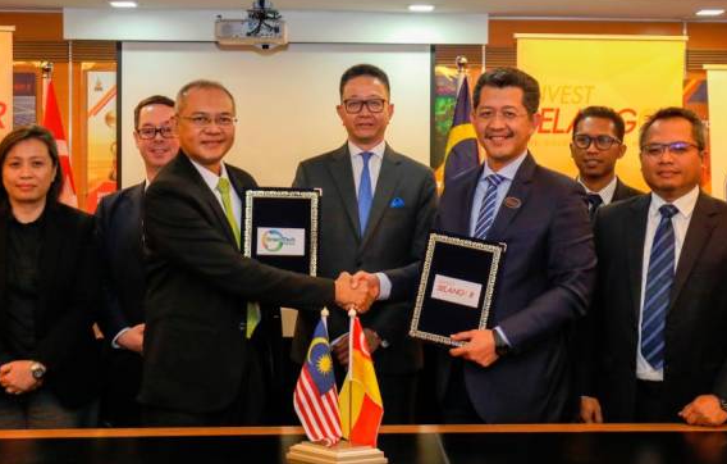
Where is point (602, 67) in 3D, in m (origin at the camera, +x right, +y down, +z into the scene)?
(1.68, -1.16, 7.26)

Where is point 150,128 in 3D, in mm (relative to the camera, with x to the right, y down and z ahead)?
(-1029, -498, 4947)

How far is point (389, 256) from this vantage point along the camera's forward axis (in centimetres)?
421

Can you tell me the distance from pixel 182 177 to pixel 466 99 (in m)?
3.33

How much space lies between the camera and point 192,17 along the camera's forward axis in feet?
24.6

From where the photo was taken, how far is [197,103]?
385 cm

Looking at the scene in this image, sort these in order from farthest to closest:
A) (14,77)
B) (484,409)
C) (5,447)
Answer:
(14,77) → (484,409) → (5,447)

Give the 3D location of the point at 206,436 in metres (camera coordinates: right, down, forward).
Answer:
(-0.45, 0.58, 2.95)

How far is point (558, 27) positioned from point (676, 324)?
4687 millimetres

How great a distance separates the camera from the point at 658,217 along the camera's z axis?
3724mm

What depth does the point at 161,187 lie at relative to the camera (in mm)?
3725

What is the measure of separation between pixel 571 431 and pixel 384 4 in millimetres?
4657

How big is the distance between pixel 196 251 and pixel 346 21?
425cm

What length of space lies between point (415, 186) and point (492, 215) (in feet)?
2.31

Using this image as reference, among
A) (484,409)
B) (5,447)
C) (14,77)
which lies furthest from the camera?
(14,77)

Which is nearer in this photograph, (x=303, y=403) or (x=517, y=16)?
(x=303, y=403)

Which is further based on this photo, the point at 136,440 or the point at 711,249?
the point at 711,249

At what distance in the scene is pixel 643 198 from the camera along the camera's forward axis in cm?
379

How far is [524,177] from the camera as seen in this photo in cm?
364

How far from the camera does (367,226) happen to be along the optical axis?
4.24m

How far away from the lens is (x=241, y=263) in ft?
12.0

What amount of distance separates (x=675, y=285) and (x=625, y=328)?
0.23 m

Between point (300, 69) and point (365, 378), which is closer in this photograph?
point (365, 378)
